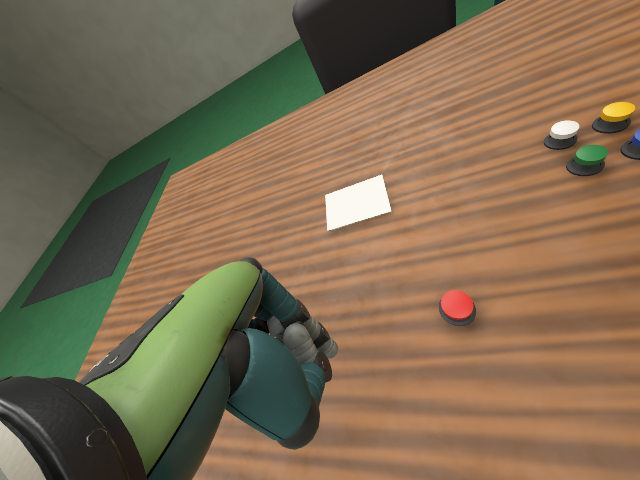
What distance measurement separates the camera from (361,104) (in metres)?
0.675

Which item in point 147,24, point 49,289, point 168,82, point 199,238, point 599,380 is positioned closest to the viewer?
point 599,380

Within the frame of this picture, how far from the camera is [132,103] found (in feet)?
15.743

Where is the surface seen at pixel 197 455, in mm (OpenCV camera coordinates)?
(-32, 57, 64)

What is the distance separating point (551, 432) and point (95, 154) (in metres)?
8.011

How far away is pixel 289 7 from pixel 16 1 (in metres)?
4.030

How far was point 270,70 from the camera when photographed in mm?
3875

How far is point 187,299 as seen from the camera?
9.6 cm

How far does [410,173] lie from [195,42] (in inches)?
207.52

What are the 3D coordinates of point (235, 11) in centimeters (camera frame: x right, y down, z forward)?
(-130.8, -353.7, 372.0)

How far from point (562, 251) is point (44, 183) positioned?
23.799ft

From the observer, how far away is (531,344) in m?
0.275

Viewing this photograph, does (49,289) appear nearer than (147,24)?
Yes

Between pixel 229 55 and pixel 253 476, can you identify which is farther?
pixel 229 55

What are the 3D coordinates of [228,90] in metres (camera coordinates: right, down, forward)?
(-1.661, -2.713, 4.362)

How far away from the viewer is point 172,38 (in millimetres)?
3971

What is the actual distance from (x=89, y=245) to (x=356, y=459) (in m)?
4.674

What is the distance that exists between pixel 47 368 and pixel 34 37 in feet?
17.076

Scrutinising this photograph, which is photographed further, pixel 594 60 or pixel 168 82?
pixel 168 82

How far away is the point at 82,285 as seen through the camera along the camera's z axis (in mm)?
2912

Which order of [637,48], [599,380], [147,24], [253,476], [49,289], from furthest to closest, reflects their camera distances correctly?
[147,24]
[49,289]
[637,48]
[253,476]
[599,380]

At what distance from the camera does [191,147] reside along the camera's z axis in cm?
370.3

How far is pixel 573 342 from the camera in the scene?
0.856 feet
